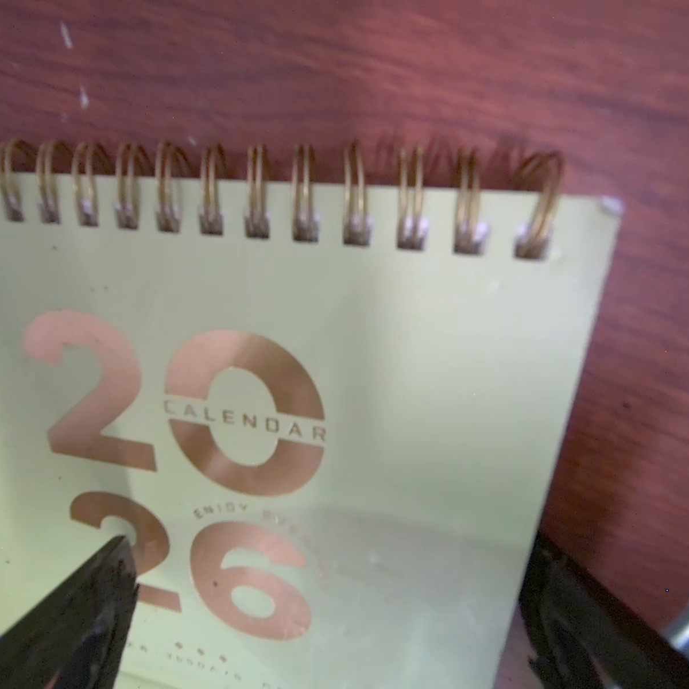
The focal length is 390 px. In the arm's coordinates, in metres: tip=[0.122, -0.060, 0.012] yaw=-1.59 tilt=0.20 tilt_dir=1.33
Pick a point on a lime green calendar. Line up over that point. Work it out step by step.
Lime green calendar: pixel (330, 412)
Going straight down, the gripper lands at: (333, 559)
Offset right in the image ≈ -0.001 m
Offset up in the image ≈ 0.041 m
Image right, in the arm's axes = (cos(yaw), sin(yaw)) = (cos(-1.59), sin(-1.59)) = (-0.019, -1.000)
Image up, in the arm's axes = (-sin(yaw), cos(yaw)) = (1.000, -0.019)
Move = offset right × image right + offset up × image up = -0.001 × (-0.019, -1.000) + 0.041 × (1.000, -0.019) = (0.041, 0.000) m
New position = tip + move = (0.122, -0.060) + (0.041, 0.000) = (0.163, -0.060) m
Distance to move = √(0.041² + 0.000²) = 0.041 m
Lined up to begin with (within 0.02 m)? 0.041 ≥ 0.02, so no
